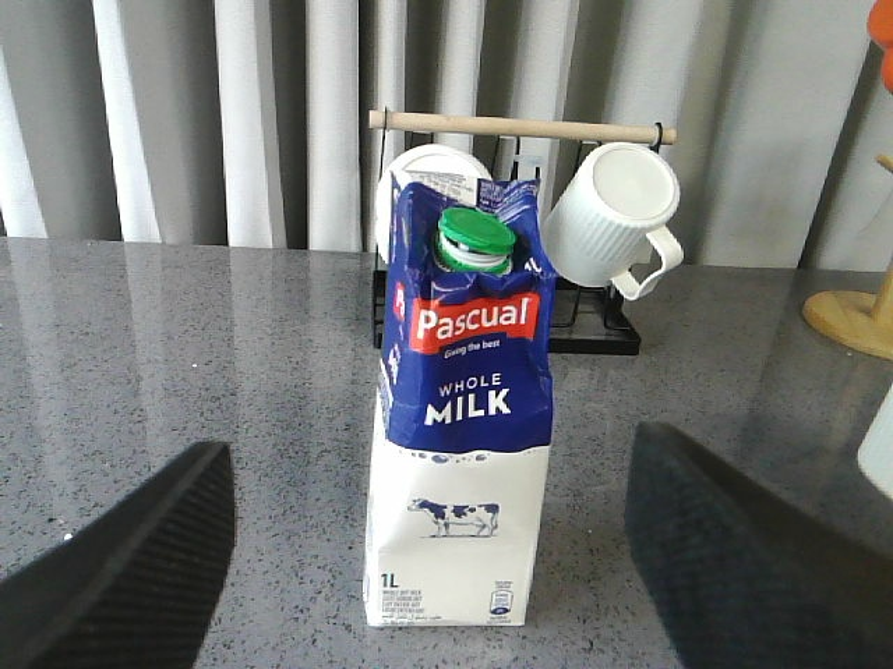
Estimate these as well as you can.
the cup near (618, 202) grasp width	9.8 cm
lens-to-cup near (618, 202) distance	49.2 cm
